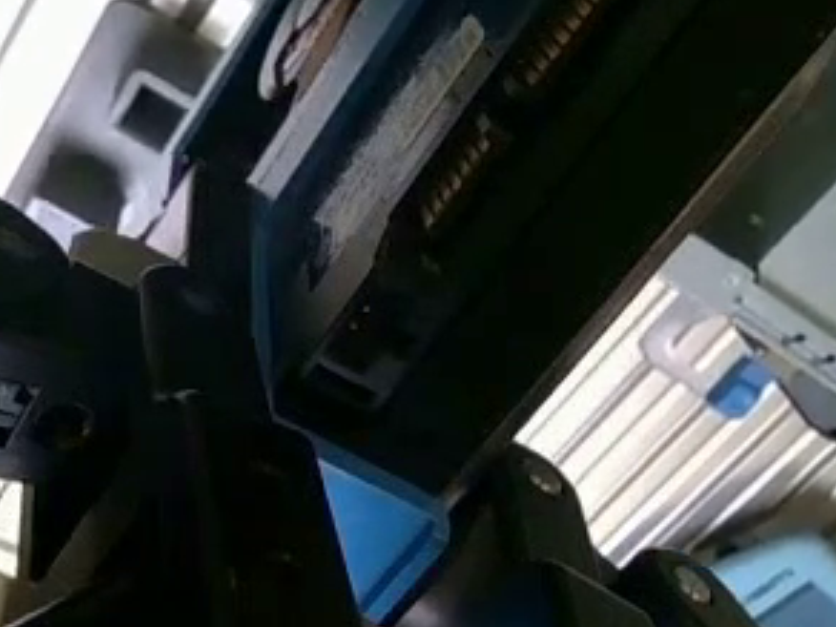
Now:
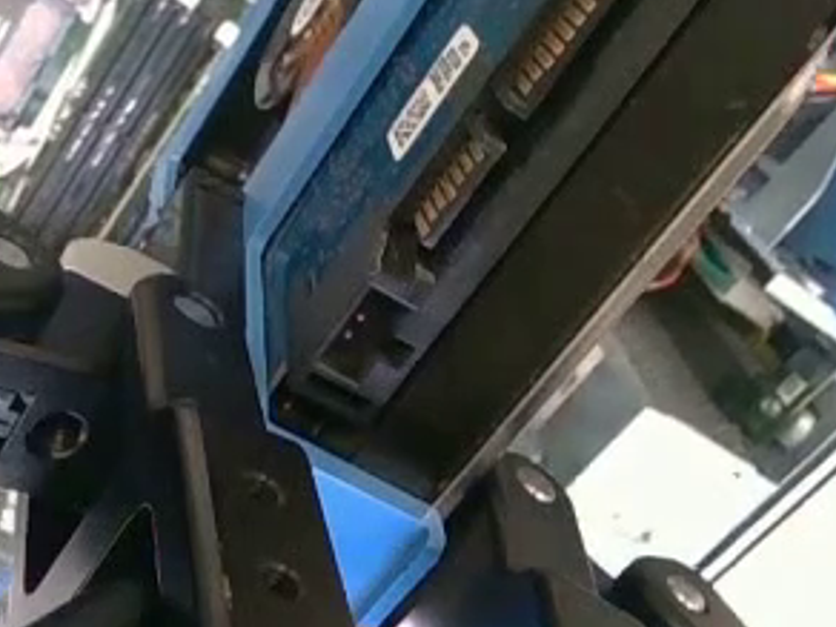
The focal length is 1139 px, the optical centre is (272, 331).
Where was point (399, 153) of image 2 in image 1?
moved
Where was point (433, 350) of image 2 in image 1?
moved
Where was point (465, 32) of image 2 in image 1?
moved
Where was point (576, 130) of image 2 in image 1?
moved
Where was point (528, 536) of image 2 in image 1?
on the gripper
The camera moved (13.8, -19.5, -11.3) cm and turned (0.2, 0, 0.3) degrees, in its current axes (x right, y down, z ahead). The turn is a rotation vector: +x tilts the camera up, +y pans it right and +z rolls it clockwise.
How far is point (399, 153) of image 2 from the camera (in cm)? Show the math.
Same point in image 1: it moved, so can't triangulate
Estimated depth ≈ 12.3 cm
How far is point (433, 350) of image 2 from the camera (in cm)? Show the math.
Same point in image 1: it moved, so can't triangulate
Estimated depth ≈ 11.6 cm
